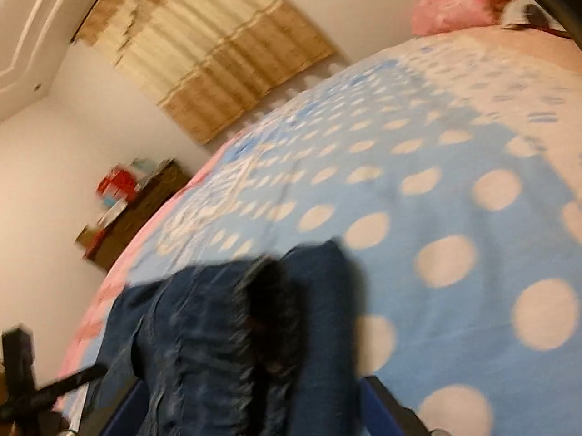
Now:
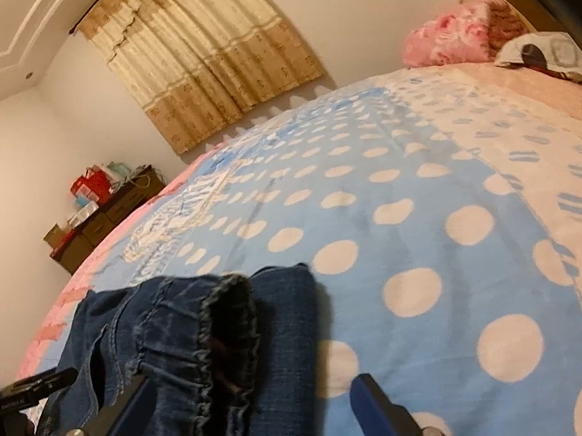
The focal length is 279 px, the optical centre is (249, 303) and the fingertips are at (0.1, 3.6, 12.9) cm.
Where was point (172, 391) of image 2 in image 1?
[213, 375]
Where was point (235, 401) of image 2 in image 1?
[275, 381]
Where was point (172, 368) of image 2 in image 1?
[212, 353]
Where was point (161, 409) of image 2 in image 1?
[202, 394]
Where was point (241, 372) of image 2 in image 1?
[282, 351]
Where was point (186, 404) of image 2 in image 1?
[226, 388]
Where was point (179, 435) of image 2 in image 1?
[220, 420]
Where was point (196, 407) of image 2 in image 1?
[236, 391]
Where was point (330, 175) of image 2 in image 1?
[354, 150]
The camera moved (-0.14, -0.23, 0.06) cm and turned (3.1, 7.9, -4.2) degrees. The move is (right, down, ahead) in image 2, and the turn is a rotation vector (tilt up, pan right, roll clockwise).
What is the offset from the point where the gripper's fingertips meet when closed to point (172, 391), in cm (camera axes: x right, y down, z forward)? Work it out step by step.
Match in image 1: (213, 375)
Lens distortion: small
Corrected for the turn = (213, 375) rotated by (-3.1, -7.9, 4.2) degrees = (166, 389)
Parallax in x = 166 - 172 = -6 px, too small to triangulate
Depth by eye ≈ 13.2 cm
Right of the camera ≈ -3.9 cm
Down from the camera ≈ 4.4 cm
From the fingertips = (right, down, depth) - fingertips = (-3.9, 4.4, 13.2) - (0.1, 3.6, 12.9) = (-4.0, 0.8, 0.3) cm
Between the fingers? maybe
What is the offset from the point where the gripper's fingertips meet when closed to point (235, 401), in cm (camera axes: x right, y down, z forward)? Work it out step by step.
Match in image 1: (275, 381)
Lens distortion: small
Corrected for the turn = (275, 381) rotated by (-3.1, -7.9, 4.2) degrees = (230, 398)
Parallax in x = 230 - 235 = -5 px, too small to triangulate
Depth by eye ≈ 12.8 cm
Right of the camera ≈ -0.7 cm
Down from the camera ≈ 4.7 cm
From the fingertips = (right, down, depth) - fingertips = (-0.7, 4.7, 12.8) - (0.1, 3.6, 12.9) = (-0.8, 1.1, -0.1) cm
Between the fingers? yes
